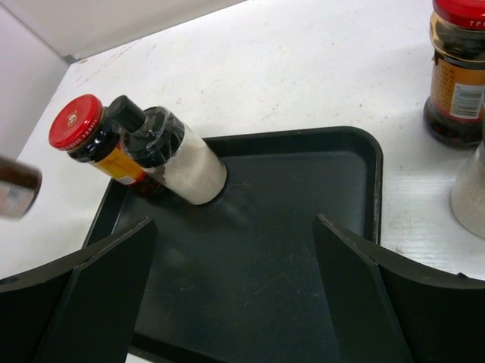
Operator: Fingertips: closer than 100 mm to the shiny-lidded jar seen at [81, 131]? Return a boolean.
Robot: false
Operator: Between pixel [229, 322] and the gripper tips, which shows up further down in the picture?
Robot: pixel [229, 322]
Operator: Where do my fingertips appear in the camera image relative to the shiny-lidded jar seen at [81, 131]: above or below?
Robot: below
